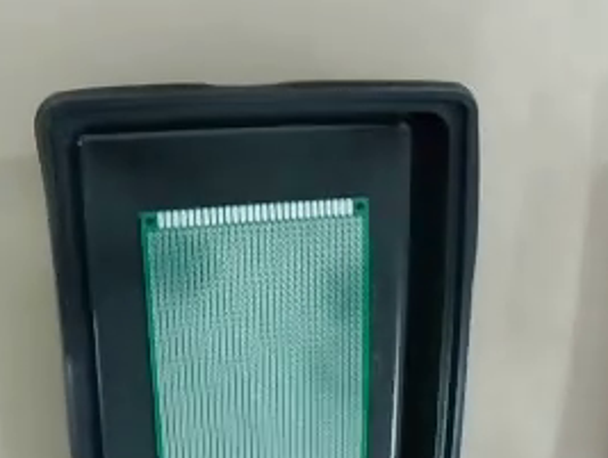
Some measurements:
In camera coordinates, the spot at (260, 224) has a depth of 11.0 in.
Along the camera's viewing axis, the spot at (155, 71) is 10.3 in out.
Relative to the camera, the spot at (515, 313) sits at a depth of 12.4 in.
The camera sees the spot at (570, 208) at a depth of 12.4 in.
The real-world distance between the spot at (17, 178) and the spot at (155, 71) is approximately 2.2 in.
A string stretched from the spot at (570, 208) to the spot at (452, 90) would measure 3.5 in.
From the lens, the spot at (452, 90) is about 10.2 in away.
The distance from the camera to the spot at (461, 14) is 11.4 in.
